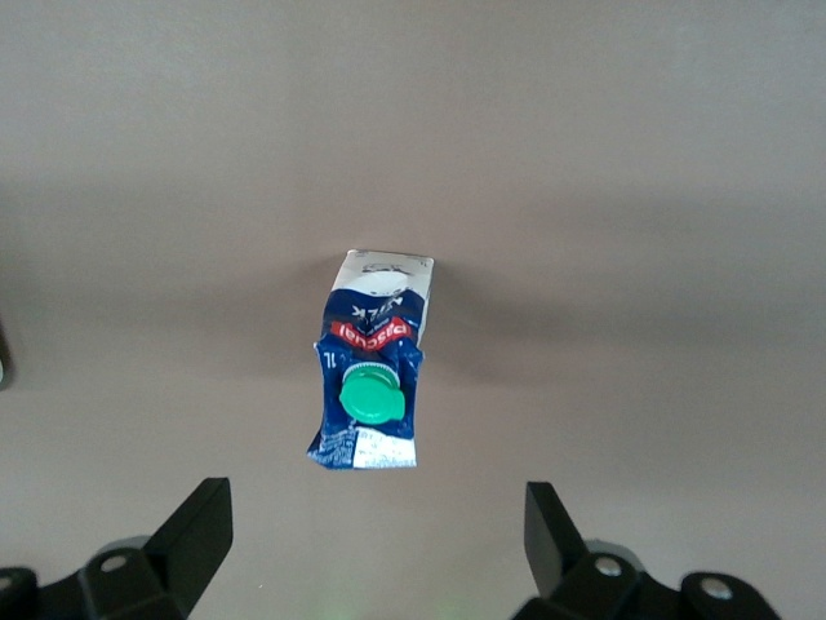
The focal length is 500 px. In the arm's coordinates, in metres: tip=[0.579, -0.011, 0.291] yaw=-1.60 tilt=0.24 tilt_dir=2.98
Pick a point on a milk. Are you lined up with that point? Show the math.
Milk: at (374, 376)
Where the gripper would land: (401, 342)
Offset right in the image ≈ -0.014 m
Offset up in the image ≈ -0.011 m
Image right, in the arm's axes = (cos(yaw), sin(yaw)) = (cos(-1.60), sin(-1.60)) = (-0.029, -1.000)
Image up, in the arm's axes = (-sin(yaw), cos(yaw)) = (1.000, -0.029)
Move = offset right × image right + offset up × image up = -0.014 × (-0.029, -1.000) + (-0.011) × (1.000, -0.029) = (-0.011, 0.014) m
New position = tip + move = (0.579, -0.011) + (-0.011, 0.014) = (0.568, 0.003) m
Length of the move = √((-0.011)² + 0.014²) = 0.018 m
Lined up (within 0.02 m)? 0.018 < 0.02, so yes
